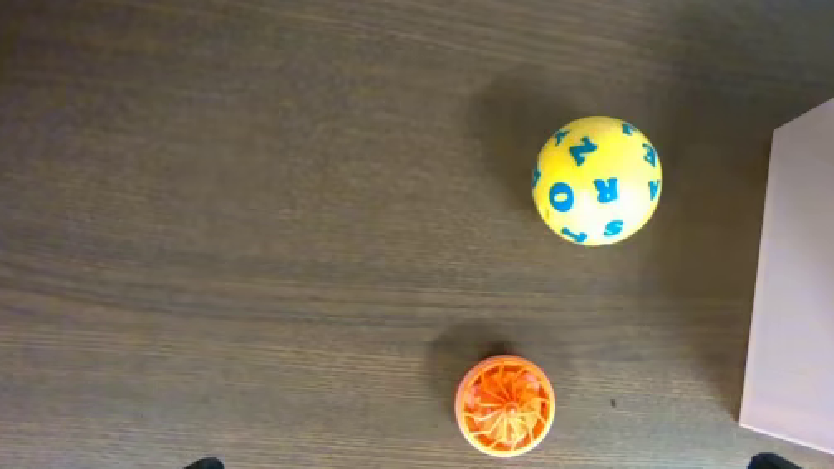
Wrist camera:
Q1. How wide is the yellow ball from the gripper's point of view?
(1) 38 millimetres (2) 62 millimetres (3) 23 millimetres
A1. (2) 62 millimetres

